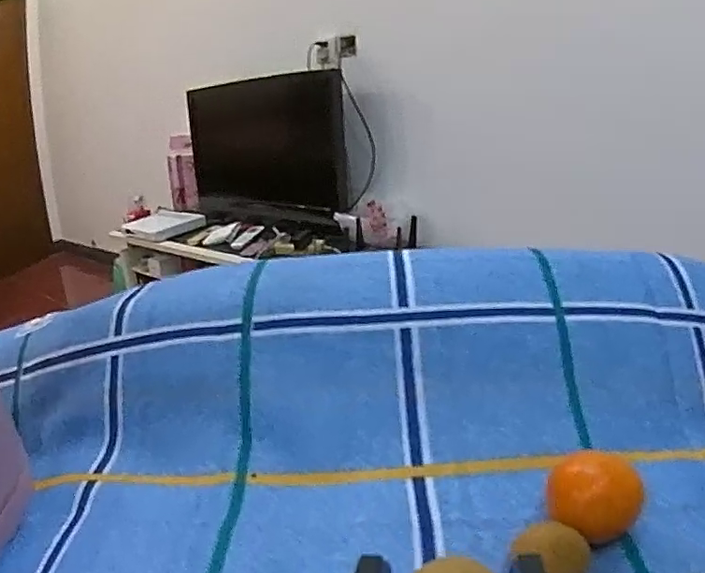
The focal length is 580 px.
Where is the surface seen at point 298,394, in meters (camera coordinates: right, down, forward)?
(-0.026, 0.050, 0.267)

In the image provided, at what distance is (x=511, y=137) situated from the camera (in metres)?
1.426

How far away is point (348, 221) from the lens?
5.314 feet

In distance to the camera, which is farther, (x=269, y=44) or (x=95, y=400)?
(x=269, y=44)

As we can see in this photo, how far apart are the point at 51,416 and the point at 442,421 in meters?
0.217

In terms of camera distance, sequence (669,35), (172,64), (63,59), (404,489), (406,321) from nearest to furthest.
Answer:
(404,489) → (406,321) → (669,35) → (172,64) → (63,59)

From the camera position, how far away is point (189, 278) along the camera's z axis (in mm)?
322

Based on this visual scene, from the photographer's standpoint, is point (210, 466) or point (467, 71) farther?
point (467, 71)

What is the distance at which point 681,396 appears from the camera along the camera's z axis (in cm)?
25.1

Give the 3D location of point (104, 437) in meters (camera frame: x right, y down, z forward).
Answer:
(-0.133, 0.071, 0.274)

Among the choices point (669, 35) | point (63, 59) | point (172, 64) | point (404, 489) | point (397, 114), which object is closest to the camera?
point (404, 489)

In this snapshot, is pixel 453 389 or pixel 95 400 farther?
pixel 95 400

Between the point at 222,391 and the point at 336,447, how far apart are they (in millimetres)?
65

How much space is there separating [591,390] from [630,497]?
0.264ft

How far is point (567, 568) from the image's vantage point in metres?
0.160

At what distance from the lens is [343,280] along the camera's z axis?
30.3 cm

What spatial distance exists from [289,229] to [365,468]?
1610 mm

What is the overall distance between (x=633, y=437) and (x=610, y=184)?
3.894 feet

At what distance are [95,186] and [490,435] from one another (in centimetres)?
358.2

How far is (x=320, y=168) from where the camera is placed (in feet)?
5.705

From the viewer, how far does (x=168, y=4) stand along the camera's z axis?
2.314m

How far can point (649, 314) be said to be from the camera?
27.3 cm

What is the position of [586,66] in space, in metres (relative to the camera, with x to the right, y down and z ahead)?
(0.524, -0.560, 1.230)
